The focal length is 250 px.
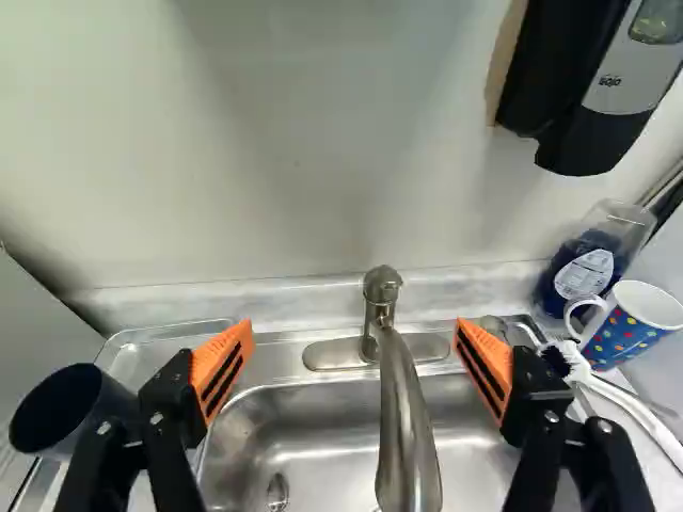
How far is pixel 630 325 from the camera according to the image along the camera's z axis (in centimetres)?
34.0

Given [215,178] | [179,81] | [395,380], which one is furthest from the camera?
[215,178]

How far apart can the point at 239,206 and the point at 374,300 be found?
0.231 metres

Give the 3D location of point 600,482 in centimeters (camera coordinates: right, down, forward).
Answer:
(9.0, 7.8, 8.7)

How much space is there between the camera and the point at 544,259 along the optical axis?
478 millimetres

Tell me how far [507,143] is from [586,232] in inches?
8.17

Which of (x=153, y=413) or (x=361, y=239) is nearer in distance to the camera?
(x=153, y=413)

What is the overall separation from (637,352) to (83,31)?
0.776m

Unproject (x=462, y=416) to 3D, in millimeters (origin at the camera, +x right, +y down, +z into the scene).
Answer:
(222, 299, 502)

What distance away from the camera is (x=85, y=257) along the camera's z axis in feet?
1.325

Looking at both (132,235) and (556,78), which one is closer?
(556,78)

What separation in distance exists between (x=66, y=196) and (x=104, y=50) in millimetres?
209

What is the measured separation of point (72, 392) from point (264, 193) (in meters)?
0.321

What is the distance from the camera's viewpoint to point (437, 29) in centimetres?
24.6

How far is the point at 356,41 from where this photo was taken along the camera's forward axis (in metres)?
0.249

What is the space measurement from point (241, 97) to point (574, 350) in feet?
1.869

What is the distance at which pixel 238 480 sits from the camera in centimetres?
43.2

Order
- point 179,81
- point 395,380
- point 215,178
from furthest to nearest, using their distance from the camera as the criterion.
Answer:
point 215,178, point 179,81, point 395,380

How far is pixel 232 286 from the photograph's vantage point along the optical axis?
45.4cm

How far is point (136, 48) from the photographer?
9.42 inches

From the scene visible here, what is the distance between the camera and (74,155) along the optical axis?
0.300 meters

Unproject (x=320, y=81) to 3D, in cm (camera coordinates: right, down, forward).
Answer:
(-3.2, -19.6, 27.0)

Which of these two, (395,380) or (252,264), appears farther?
(252,264)
